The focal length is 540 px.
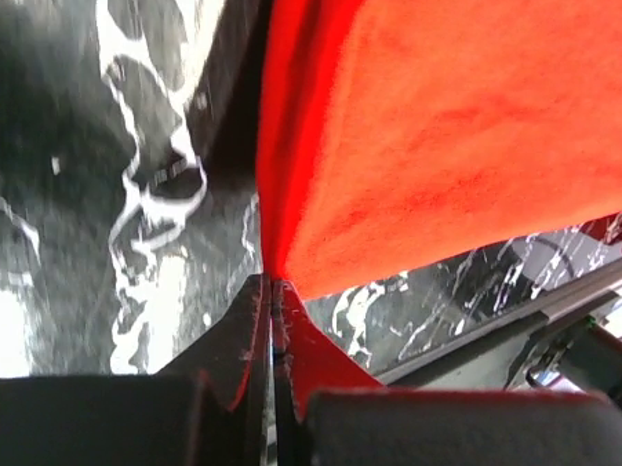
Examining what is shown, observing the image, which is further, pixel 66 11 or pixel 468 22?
pixel 468 22

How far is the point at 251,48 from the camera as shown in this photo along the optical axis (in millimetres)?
140

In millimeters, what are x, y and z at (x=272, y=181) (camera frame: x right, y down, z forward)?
(-10, -14, 142)

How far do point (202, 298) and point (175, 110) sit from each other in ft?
0.233

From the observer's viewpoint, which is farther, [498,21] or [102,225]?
[498,21]

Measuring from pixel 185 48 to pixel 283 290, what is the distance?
0.206 feet

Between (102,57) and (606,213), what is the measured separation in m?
0.220

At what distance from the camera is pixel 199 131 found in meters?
0.144

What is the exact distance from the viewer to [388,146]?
0.164 metres

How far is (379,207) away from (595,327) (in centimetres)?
47.7

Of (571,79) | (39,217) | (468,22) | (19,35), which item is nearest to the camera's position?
(19,35)

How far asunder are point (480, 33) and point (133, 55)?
11.0cm

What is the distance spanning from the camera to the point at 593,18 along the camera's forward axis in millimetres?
201

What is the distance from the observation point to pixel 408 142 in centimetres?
16.9

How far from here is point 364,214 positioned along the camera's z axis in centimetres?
16.4

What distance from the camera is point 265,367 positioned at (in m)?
0.088

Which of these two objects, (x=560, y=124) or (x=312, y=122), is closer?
(x=312, y=122)

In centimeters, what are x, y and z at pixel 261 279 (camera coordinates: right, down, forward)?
(-1.3, 1.2, 13.9)

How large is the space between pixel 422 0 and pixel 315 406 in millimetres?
141

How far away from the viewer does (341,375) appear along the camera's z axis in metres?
0.083

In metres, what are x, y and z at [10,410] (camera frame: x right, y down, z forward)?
(-0.018, 0.011, 0.032)

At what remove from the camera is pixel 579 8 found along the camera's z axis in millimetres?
194

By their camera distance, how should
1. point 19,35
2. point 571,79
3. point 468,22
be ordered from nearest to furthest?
point 19,35 < point 468,22 < point 571,79
